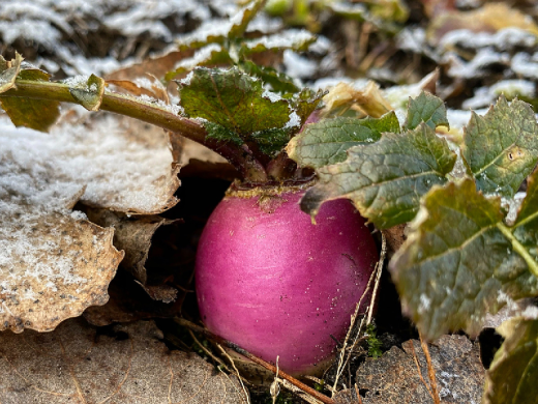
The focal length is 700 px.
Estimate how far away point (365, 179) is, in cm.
25.2
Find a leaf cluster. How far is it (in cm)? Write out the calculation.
Position in the image: (244, 109)
Endpoints: (179, 90), (301, 124)
Size in pixels = sqrt((301 - 179)**2 + (124 - 90)**2) = 127 px
Real size ~ 5.1 cm
Depth = focal length * real size / size in pixels = 700 * 5.1 / 127 = 28.1 cm
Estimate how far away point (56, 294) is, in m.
0.28
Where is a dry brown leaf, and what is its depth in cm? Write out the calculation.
Position in the image: (129, 304)
Endpoints: (86, 309), (182, 303)
Size in pixels = sqrt((182 - 86)**2 + (309 - 303)**2) = 96 px
Real size ~ 4.4 cm
Depth = focal length * real size / size in pixels = 700 * 4.4 / 96 = 32.1 cm
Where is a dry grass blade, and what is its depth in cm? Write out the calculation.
Position in the image: (356, 314)
Endpoints: (333, 395), (385, 239)
Size in pixels = sqrt((385 - 333)**2 + (395 - 239)**2) = 164 px
Real size ~ 6.9 cm
Depth = focal length * real size / size in pixels = 700 * 6.9 / 164 = 29.5 cm
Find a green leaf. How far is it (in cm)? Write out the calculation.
Position in the image: (386, 175)
Endpoints: (301, 206), (452, 152)
Size in pixels = sqrt((452 - 301)**2 + (206 - 152)**2) = 160 px
Real size ~ 5.8 cm
Depth = focal length * real size / size in pixels = 700 * 5.8 / 160 = 25.4 cm
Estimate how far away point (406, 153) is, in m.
0.26
